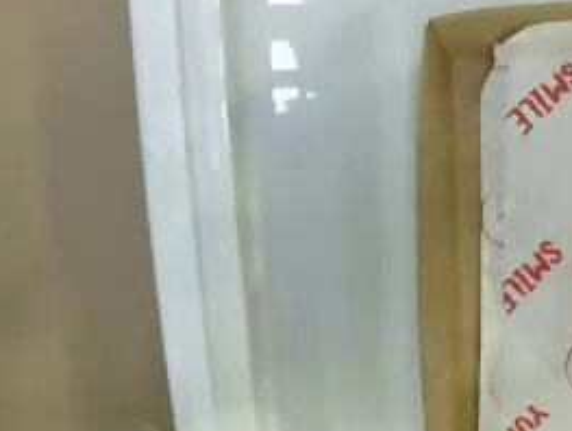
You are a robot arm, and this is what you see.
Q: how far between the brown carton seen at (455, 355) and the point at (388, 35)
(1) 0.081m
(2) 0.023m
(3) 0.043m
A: 1
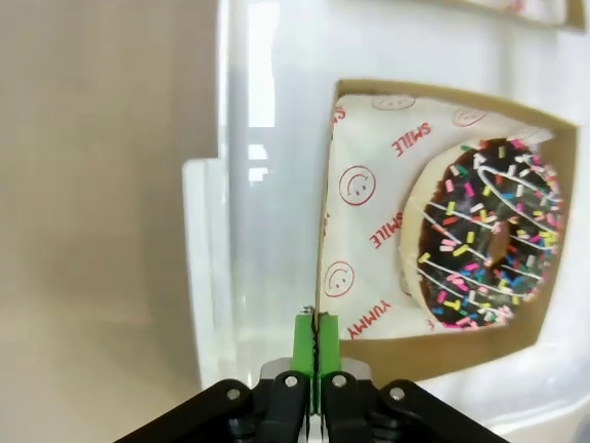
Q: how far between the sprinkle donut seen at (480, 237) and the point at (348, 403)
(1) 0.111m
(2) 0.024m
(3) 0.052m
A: 1
